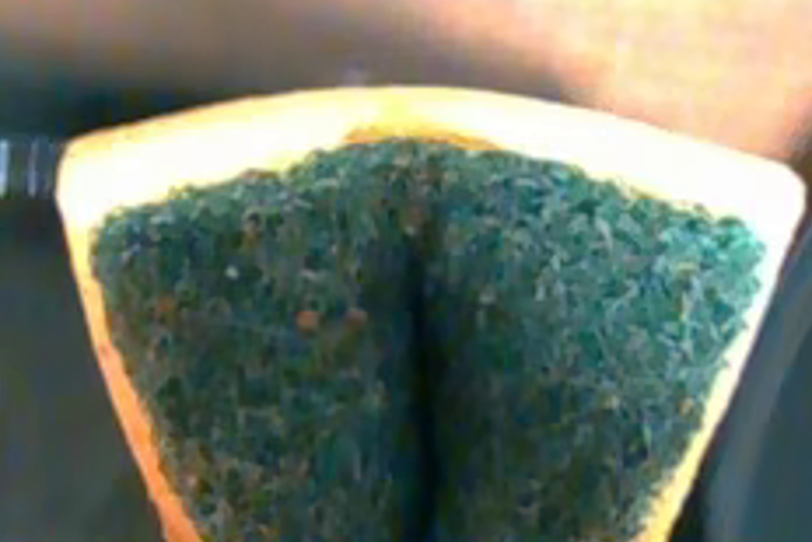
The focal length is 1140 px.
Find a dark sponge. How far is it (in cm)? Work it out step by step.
Pixel: (428, 319)
Edge pixels: (187, 508), (710, 217)
Size in pixels = sqrt((710 - 187)**2 + (508 - 217)**2) = 599 px
Physical size ~ 4.4 cm
Distance = focal length * physical size / size in pixels = 1140 * 4.4 / 599 = 8.4 cm
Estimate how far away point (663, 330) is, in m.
0.08
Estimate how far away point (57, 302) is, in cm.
23.1
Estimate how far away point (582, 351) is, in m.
0.08
